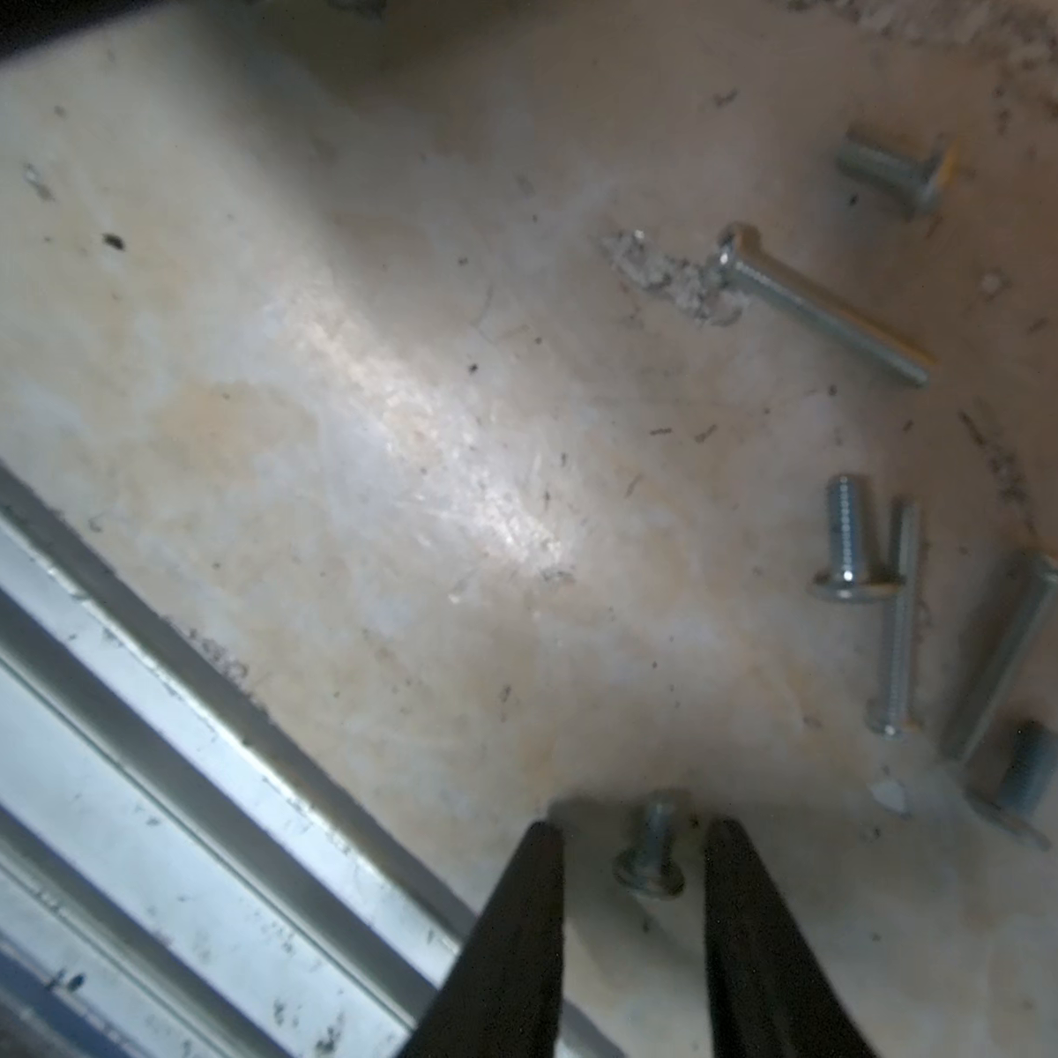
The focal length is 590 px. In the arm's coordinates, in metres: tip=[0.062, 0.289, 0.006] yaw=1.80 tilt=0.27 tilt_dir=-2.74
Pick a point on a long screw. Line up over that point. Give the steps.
Long screw: pixel (887, 721)
Going straight down, the gripper lands at: (603, 853)
Offset right in the picture ≈ 0.043 m
Offset up in the picture ≈ 0.023 m
Picture right, in the arm's axes = (cos(yaw), sin(yaw)) = (cos(1.80), sin(1.80)) = (-0.227, 0.974)
Picture up, in the arm's axes = (-sin(yaw), cos(yaw)) = (-0.974, -0.227)
Move = offset right × picture right + offset up × picture up = 0.043 × (-0.227, 0.974) + 0.023 × (-0.974, -0.227) = (-0.032, 0.037) m
Target = tip + move = (0.062, 0.289) + (-0.032, 0.037) = (0.030, 0.326) m
Distance to move = √((-0.032)² + 0.037²) = 0.049 m
Lined up before moving (within 0.02 m)? 0.049 ≥ 0.02, so no
